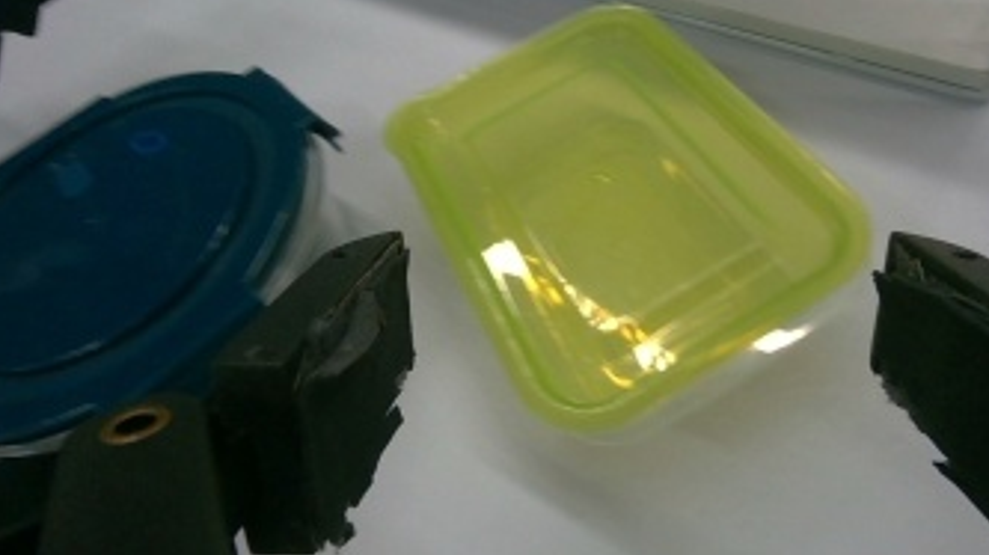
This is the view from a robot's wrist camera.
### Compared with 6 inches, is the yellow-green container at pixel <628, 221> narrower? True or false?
true

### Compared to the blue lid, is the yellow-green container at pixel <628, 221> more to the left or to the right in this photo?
right

